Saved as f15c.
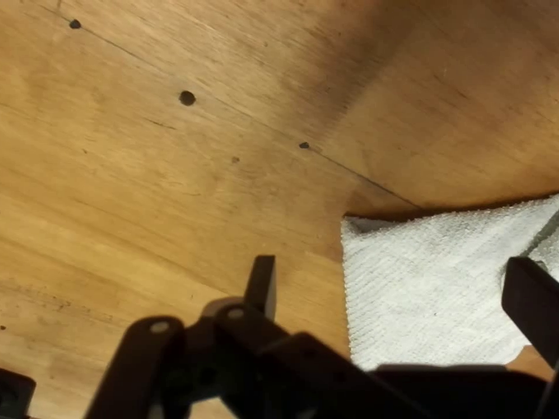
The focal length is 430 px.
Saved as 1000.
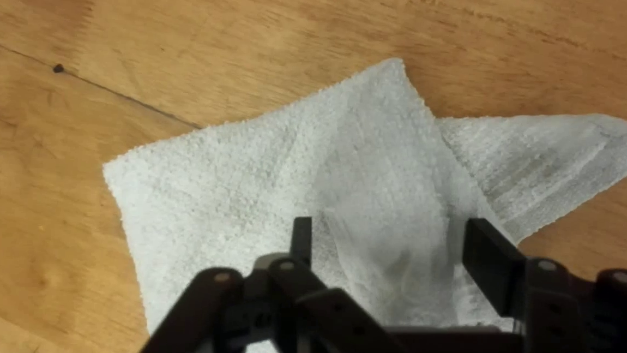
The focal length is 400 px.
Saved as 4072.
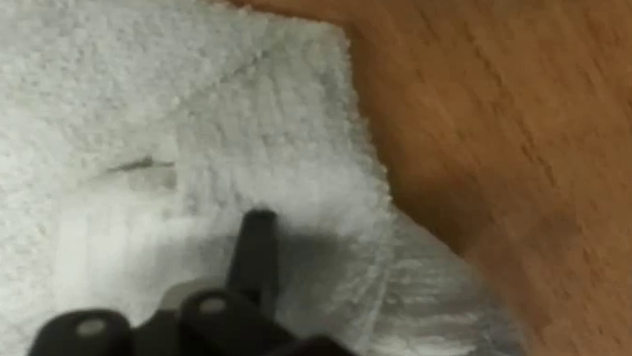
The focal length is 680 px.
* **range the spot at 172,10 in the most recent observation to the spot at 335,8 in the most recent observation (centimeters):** 4.1
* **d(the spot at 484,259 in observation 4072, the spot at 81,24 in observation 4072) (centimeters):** 12.2
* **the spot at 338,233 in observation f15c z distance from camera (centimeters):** 31.5
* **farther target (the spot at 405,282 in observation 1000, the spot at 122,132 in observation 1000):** spot at 122,132 in observation 1000
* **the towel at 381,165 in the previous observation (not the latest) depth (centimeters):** 17.4
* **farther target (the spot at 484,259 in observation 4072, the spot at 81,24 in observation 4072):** spot at 484,259 in observation 4072
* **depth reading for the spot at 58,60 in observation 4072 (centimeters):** 15.6
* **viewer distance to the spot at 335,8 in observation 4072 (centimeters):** 16.8
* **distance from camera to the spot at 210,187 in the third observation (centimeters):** 15.4
